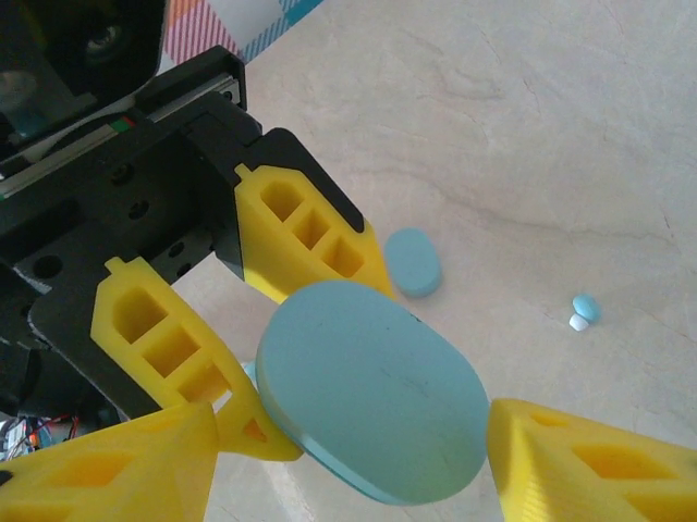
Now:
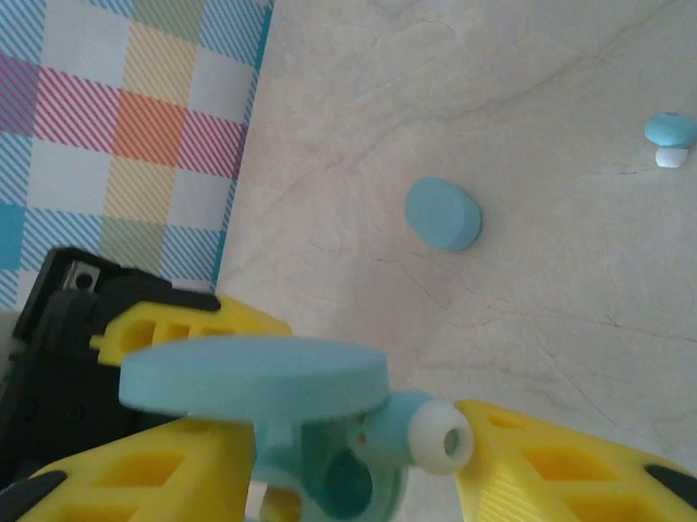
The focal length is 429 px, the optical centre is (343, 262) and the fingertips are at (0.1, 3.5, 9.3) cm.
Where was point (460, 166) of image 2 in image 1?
[440, 237]
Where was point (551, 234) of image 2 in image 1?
[481, 323]
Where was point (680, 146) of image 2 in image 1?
[587, 319]
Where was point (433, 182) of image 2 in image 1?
[423, 238]
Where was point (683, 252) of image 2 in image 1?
[554, 381]
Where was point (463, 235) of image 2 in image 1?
[424, 289]
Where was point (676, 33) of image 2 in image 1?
[614, 254]
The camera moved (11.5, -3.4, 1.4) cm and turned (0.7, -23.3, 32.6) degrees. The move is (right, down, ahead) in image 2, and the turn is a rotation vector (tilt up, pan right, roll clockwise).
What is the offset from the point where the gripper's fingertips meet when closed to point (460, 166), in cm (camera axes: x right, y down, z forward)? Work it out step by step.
In image 1: (440, 237)
Lens distortion: small
Without the rotation = (440, 237) rotated by (-0.7, 23.3, -32.6) degrees = (608, 126)
Disparity in x = 608 - 460 = 148 px
Pixels from centre = 608 - 343 = 265 px
Depth = (focal length * move right - pixels from centre * move ahead) / disparity = (429 * 11.5 - 265 * 1.4) / 148 = (4933.5 - 371) / 148 = 4562.5 / 148 = 30.8 cm
Right of the camera = (x - centre x) * depth / focal length = (460 - 343) * 30.8 / 429 = 8.4 cm
Down from the camera = (y - centre y) * depth / focal length = (166 - 262) * 30.8 / 429 = -6.9 cm
From the fingertips = (right, down, depth) - fingertips = (8.4, -6.9, 30.8) - (0.1, 3.5, 9.3) = (8.3, -10.4, 21.5) cm
Between the fingers? no
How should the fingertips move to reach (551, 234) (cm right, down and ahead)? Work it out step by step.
In image 1: (481, 323)
Lens distortion: small
Without the rotation = (481, 323) rotated by (-0.7, 23.3, -32.6) degrees = (725, 180)
Disparity in x = 725 - 551 = 174 px
Pixels from centre = 725 - 343 = 382 px
Depth = (focal length * move right - pixels from centre * move ahead) / disparity = (429 * 11.5 - 382 * 1.4) / 174 = (4933.5 - 534.8) / 174 = 4398.7 / 174 = 25.3 cm
Right of the camera = (x - centre x) * depth / focal length = (551 - 343) * 25.3 / 429 = 12.3 cm
Down from the camera = (y - centre y) * depth / focal length = (234 - 262) * 25.3 / 429 = -1.7 cm
From the fingertips = (right, down, depth) - fingertips = (12.3, -1.7, 25.3) - (0.1, 3.5, 9.3) = (12.2, -5.2, 16.0) cm
Between the fingers? no
